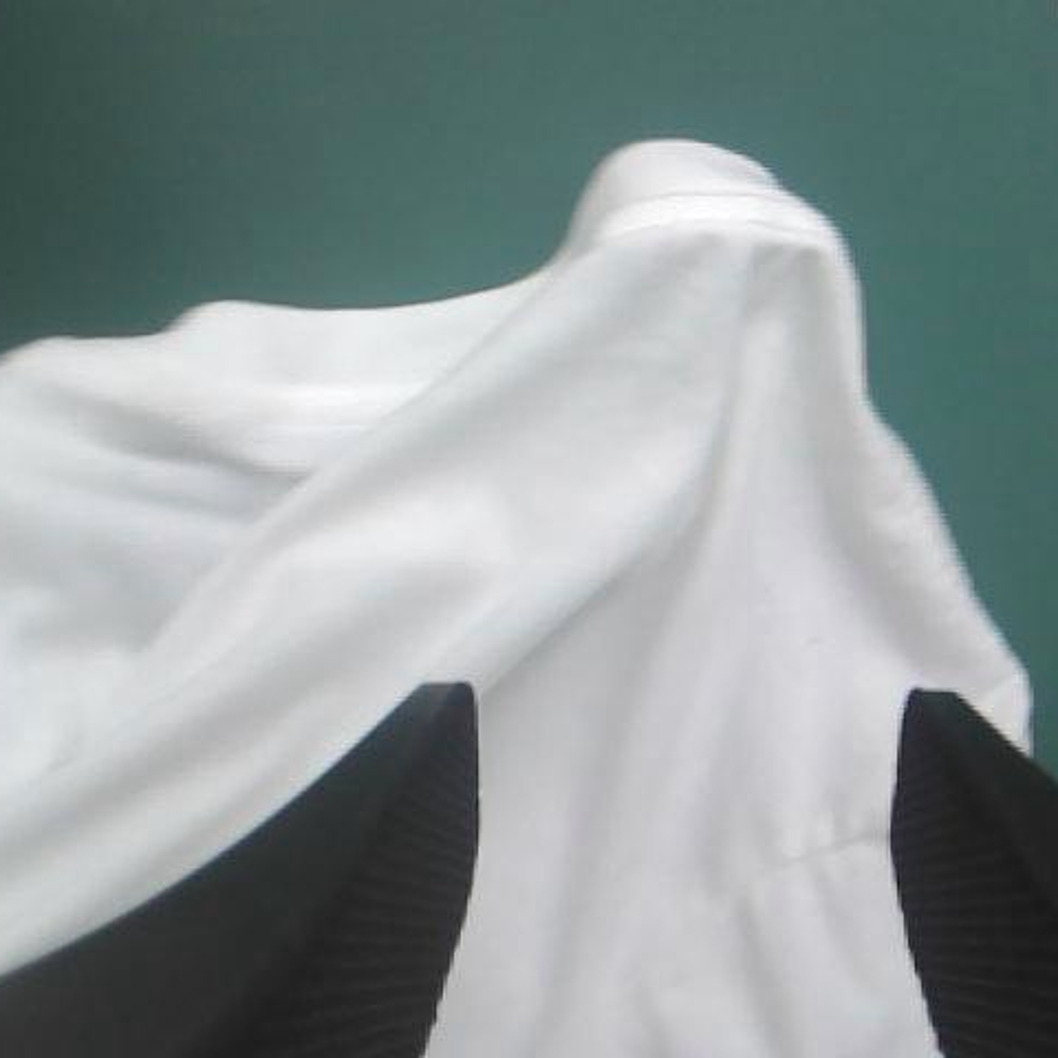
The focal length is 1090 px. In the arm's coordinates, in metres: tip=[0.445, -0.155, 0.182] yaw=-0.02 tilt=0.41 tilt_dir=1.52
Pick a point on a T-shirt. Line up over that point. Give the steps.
T-shirt: at (635, 441)
Going straight down, the gripper lands at: (670, 653)
Offset right in the image ≈ -0.008 m
Offset up in the image ≈ 0.044 m
Image right, in the arm's axes = (cos(yaw), sin(yaw)) = (cos(-0.02), sin(-0.02)) = (1.000, -0.020)
Image up, in the arm's axes = (-sin(yaw), cos(yaw)) = (0.020, 1.000)
Move = offset right * image right + offset up * image up = -0.008 * (1.000, -0.020) + 0.044 * (0.020, 1.000) = (-0.007, 0.044) m
New position = tip + move = (0.445, -0.155) + (-0.007, 0.044) = (0.438, -0.111) m
Length of the move = sqrt((-0.007)^2 + 0.044^2) = 0.045 m
Lined up to begin with (within 0.02 m)? 0.045 >= 0.02, so no
